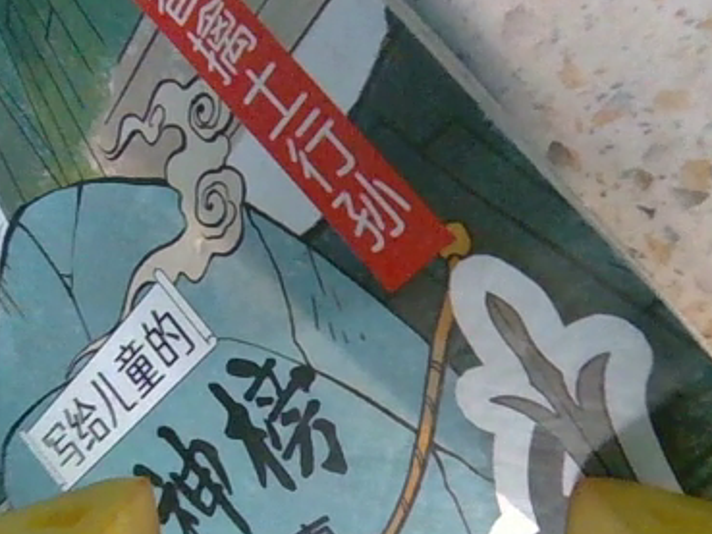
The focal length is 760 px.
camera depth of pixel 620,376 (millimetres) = 83
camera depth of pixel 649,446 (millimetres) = 84
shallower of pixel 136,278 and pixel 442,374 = pixel 442,374
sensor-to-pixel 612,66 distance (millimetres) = 76
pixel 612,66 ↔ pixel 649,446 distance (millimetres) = 41
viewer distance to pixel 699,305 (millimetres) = 80
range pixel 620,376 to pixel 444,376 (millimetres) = 21
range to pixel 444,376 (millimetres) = 94
